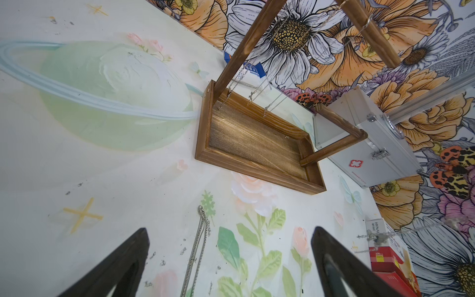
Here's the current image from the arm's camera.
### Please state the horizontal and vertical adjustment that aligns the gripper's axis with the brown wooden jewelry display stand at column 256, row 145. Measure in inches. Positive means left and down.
[-2.1, 3.1]

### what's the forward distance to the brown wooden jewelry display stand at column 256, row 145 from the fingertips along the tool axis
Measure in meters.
0.260

